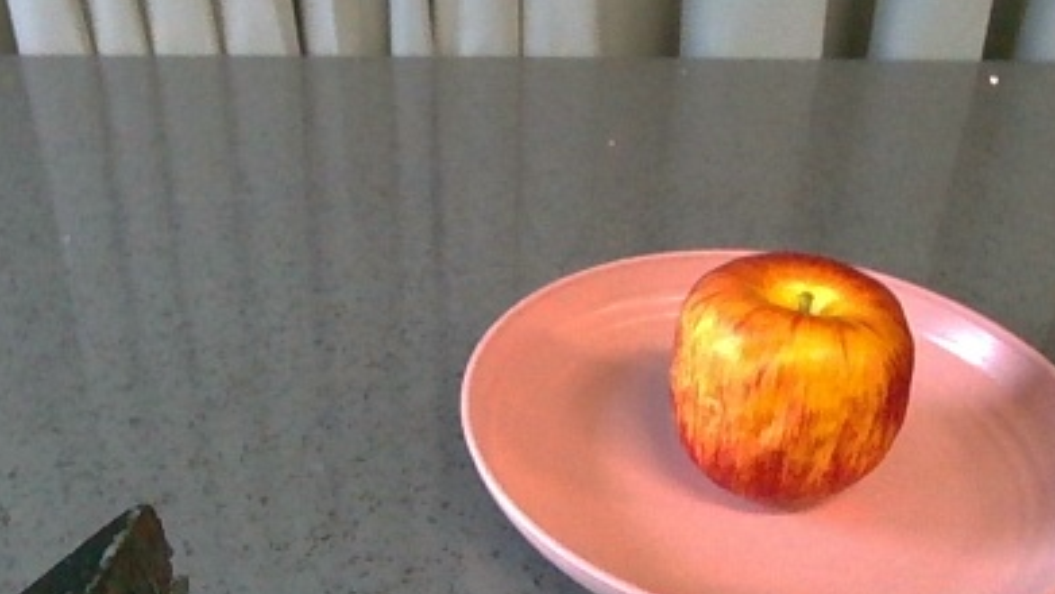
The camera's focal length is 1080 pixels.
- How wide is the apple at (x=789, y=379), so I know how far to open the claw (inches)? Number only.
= 2.6
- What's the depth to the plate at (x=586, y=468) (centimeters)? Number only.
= 34.0
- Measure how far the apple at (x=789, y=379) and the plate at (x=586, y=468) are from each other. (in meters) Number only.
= 0.079
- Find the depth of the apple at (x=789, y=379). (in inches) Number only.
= 11.4
